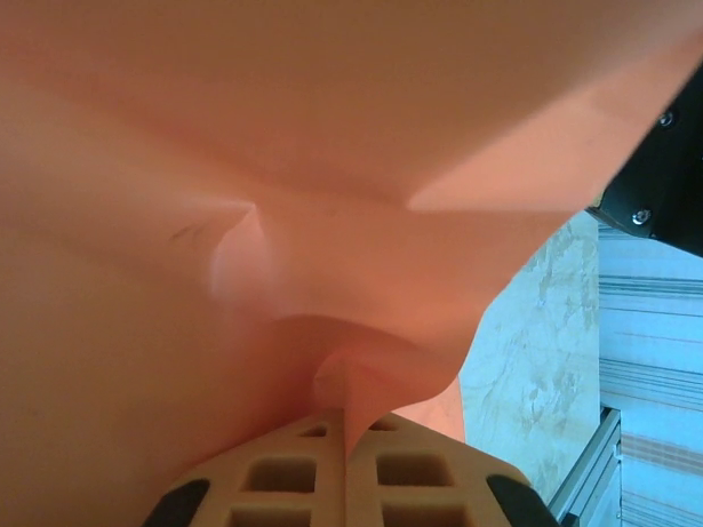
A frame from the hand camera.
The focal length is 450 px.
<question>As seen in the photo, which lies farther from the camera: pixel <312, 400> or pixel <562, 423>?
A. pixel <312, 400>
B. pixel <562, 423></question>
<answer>B</answer>
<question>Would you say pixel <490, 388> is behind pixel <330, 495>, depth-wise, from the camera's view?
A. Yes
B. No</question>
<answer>A</answer>
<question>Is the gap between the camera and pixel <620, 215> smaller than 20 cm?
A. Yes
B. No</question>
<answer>A</answer>
